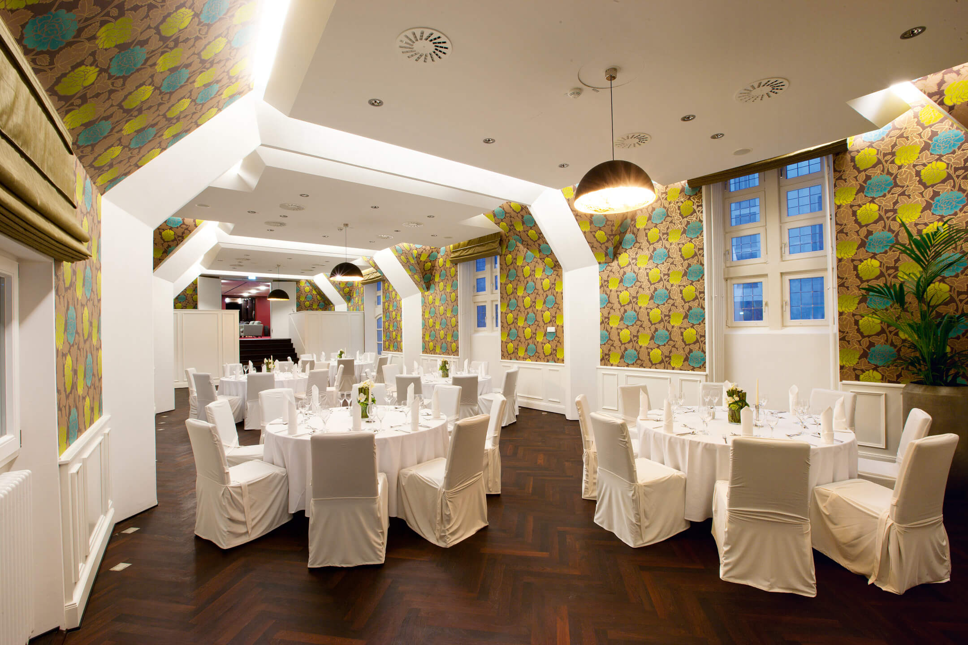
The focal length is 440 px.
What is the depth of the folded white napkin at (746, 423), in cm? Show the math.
Edges: (746, 405), (748, 436)
Physical size ≈ 23.1 cm
Size in the image = √((748 - 746)² + (436 - 405)²) = 31 px
Distance = focal length · physical size / size in the image = 440 · 23.1 / 31 = 327.9 cm
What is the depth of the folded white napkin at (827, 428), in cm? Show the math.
Edges: (827, 408), (827, 444)
Physical size ≈ 25.9 cm
Size in the image = 444 - 408 = 36 px
Distance = focal length · physical size / size in the image = 440 · 25.9 / 36 = 316.6 cm
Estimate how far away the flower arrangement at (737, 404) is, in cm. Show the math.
Edges: (729, 381), (736, 423)
Physical size ≈ 35.8 cm
Size in the image = √((736 - 729)² + (423 - 381)²) = 43 px
Distance = focal length · physical size / size in the image = 440 · 35.8 / 43 = 366.3 cm
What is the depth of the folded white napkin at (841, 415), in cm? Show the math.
Edges: (838, 398), (841, 430)
Physical size ≈ 25.5 cm
Size in the image = √((841 - 838)² + (430 - 398)²) = 32 px
Distance = focal length · physical size / size in the image = 440 · 25.5 / 32 = 350.6 cm
